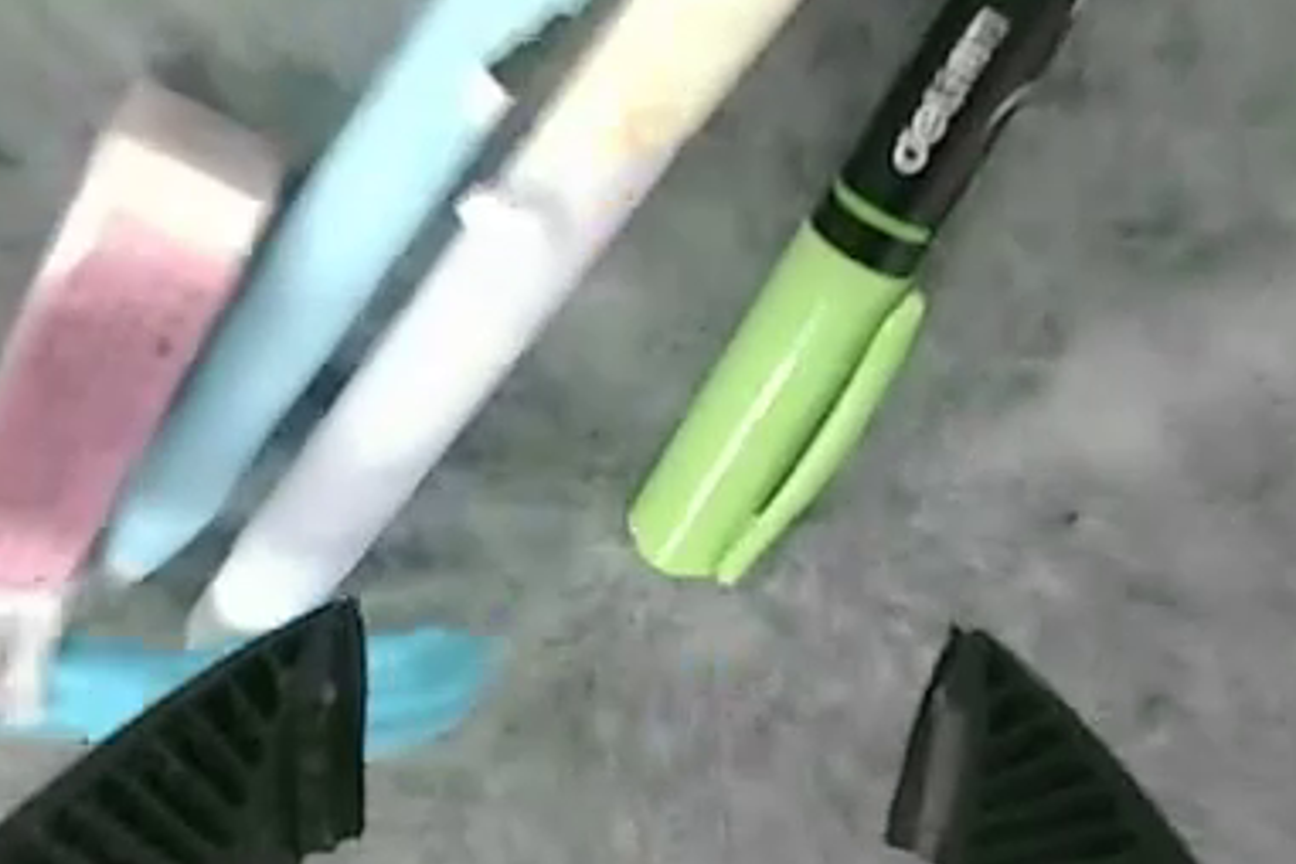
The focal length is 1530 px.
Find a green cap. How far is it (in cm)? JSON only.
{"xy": [784, 409], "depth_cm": 15.3}
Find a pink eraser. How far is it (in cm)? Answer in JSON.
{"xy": [178, 195], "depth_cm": 13.8}
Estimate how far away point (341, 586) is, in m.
0.175
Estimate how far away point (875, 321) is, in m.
0.148
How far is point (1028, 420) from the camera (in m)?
0.161
